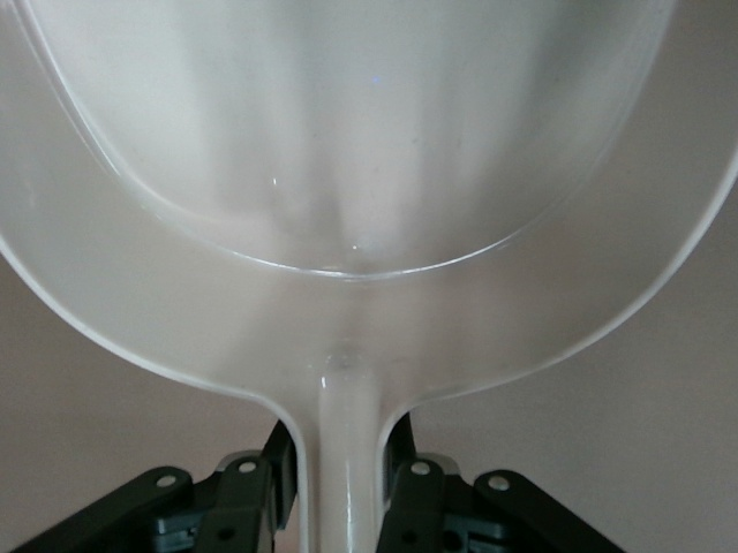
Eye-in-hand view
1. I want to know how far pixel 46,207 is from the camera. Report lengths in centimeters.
I'd estimate 13.5 centimeters.
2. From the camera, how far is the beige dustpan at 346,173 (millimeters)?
The camera is 171 millimeters from the beige dustpan at 346,173.
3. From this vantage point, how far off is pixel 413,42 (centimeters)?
Roughly 15.0 centimeters from the viewpoint.
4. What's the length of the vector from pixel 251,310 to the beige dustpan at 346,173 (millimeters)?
Around 63 millimeters, point to point.
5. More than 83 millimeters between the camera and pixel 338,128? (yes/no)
Yes
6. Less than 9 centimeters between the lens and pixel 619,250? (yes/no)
No
